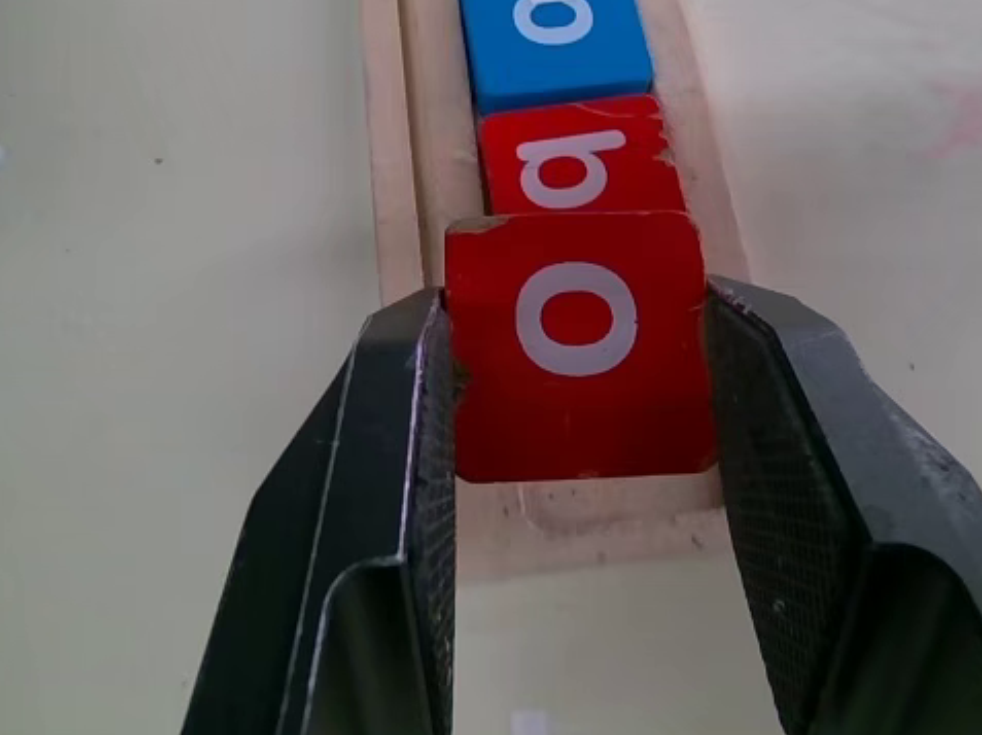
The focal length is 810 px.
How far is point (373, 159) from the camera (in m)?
0.139
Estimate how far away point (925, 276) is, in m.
0.133
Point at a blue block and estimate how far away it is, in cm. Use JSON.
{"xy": [554, 29], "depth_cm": 14.5}
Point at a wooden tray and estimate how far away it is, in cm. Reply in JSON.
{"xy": [563, 523], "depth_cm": 11.5}
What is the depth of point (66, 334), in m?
0.132
